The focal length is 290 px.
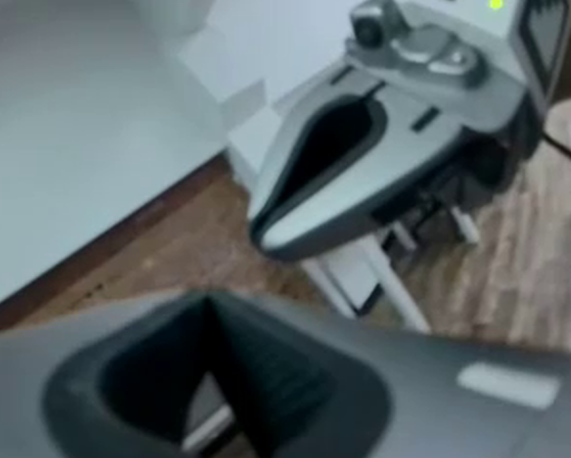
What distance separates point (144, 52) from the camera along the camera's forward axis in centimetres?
53.8

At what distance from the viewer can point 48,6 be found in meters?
0.397

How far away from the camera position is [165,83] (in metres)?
0.571

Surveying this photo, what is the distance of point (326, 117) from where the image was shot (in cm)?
14.3

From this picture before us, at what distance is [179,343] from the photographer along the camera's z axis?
9.6 centimetres
